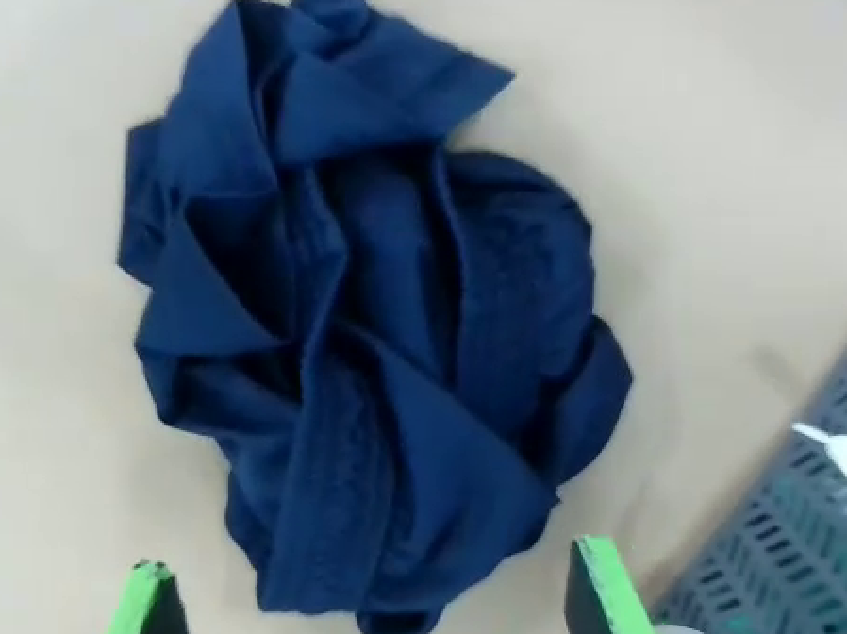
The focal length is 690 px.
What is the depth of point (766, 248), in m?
0.26
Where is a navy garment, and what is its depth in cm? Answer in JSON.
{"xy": [372, 323], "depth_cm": 20.8}
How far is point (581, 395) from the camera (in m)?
0.24
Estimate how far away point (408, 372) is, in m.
0.20
